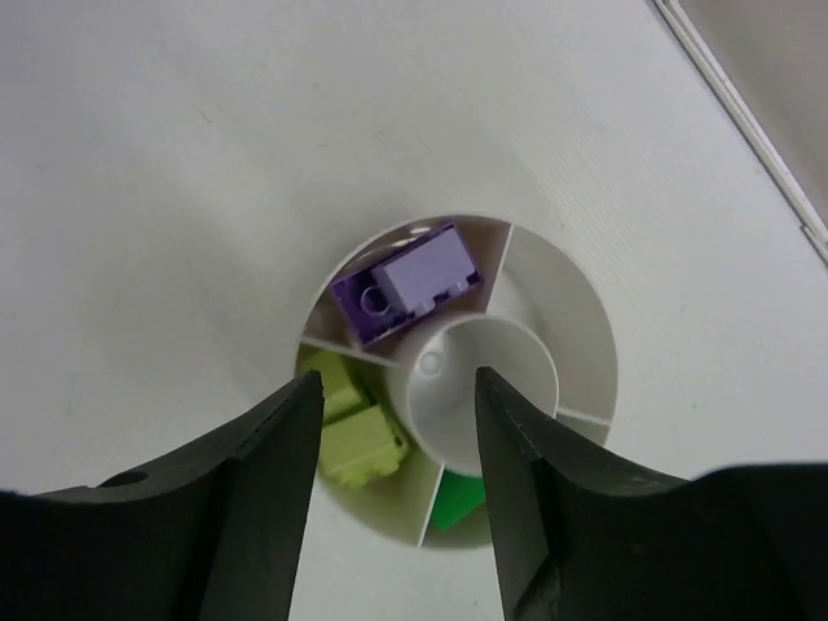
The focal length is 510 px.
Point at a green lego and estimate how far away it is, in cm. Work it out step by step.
Position in the image: (456, 502)
Opposite edges: (437, 497), (475, 508)
Span in pixels = sqrt((475 - 437)^2 + (508 - 497)^2) = 40 px
Actual span: about 1.7 cm
Distance from the camera = focal length * actual span / span in pixels = 510 * 1.7 / 40 = 21.7 cm
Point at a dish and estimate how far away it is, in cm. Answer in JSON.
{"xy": [582, 325], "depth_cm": 24.7}
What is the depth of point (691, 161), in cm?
34.8
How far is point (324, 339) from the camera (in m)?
0.214
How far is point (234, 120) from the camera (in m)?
0.285
